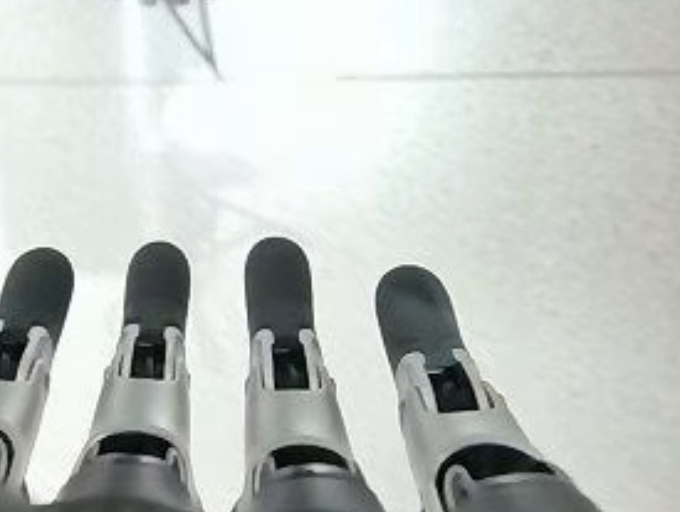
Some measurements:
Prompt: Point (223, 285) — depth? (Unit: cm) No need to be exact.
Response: 56 centimeters

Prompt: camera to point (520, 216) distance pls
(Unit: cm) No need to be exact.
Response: 57 centimeters

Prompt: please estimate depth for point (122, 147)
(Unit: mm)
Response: 521 millimeters

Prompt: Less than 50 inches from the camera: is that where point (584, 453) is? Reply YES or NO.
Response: YES

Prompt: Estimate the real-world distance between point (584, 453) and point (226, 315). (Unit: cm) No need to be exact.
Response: 30 centimeters

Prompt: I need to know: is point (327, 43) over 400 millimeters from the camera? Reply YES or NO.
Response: YES

